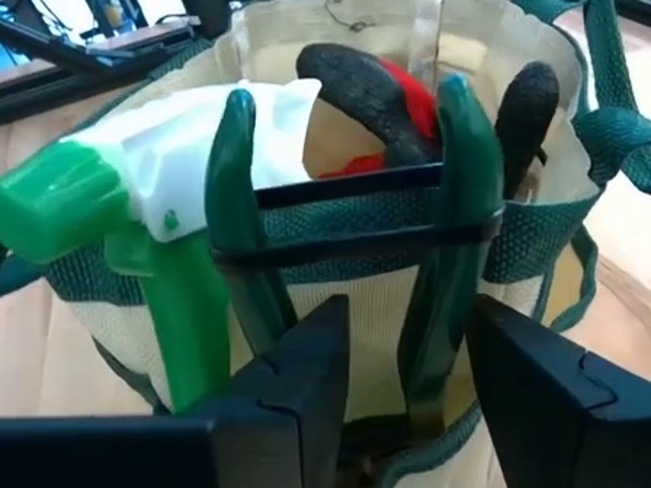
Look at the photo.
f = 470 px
Check: the spray bottle at <128, 228> nearer than 20 centimeters to camera? Write 1 for yes and 0 for no.
1
Check: the spot at pixel <603, 241> nearer than 39 centimeters to camera? Write 1 for yes and 0 for no.
1
Check: the spot at pixel <339, 16> nearer than 30 centimeters to camera? Write 1 for yes and 0 for no.
1
Check: the spot at pixel <58, 193> nearer than 17 centimeters to camera? Write 1 for yes and 0 for no.
1
